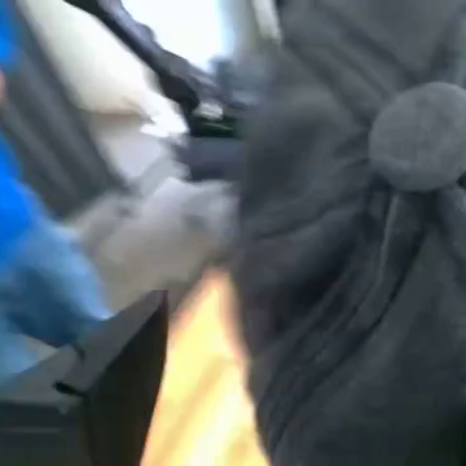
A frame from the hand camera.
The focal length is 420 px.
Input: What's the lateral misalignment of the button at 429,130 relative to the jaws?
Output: Measured left/right from the fingertips, the button at 429,130 sits 18 millimetres right.
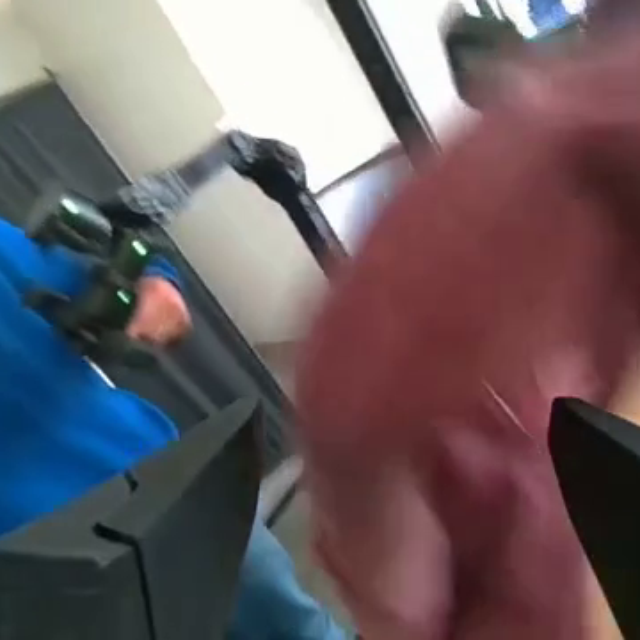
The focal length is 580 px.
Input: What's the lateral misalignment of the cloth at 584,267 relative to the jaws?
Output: Measured left/right from the fingertips, the cloth at 584,267 sits 40 millimetres right.
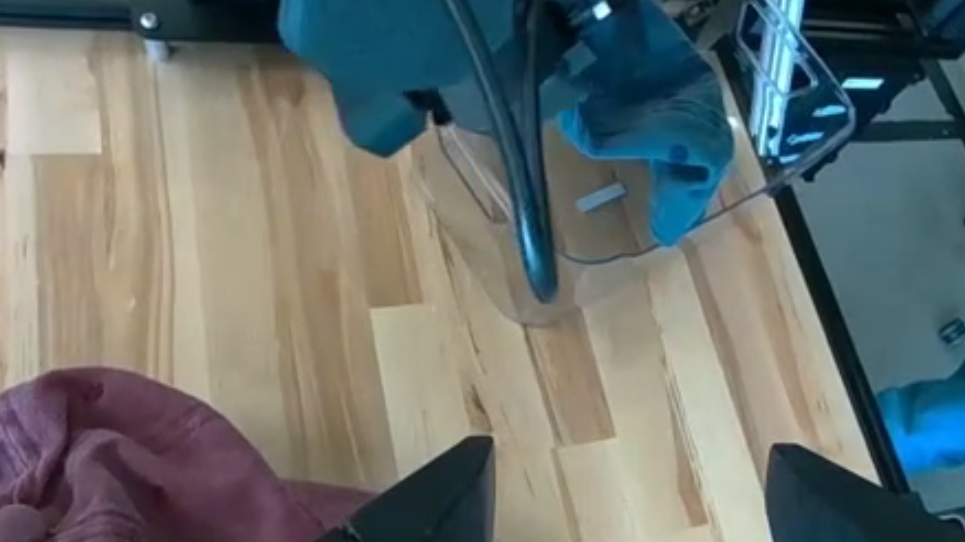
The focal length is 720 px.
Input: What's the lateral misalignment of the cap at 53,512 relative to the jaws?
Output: Measured left/right from the fingertips, the cap at 53,512 sits 205 millimetres left.
